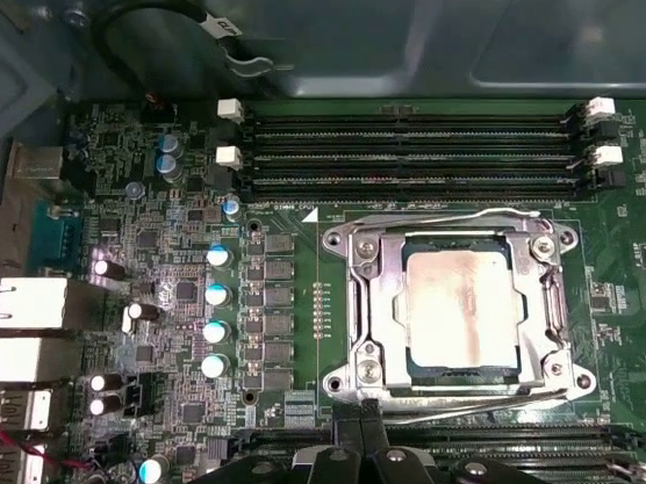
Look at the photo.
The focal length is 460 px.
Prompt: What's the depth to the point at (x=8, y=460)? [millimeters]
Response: Looks like 154 millimeters.

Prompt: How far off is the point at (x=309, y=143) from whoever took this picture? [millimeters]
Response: About 190 millimeters from the camera.

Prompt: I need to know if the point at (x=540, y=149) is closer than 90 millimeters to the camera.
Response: No

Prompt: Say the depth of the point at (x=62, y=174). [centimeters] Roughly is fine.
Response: Close to 17 centimeters.

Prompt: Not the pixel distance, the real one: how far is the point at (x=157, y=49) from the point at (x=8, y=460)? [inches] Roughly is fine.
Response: Close to 6 inches.

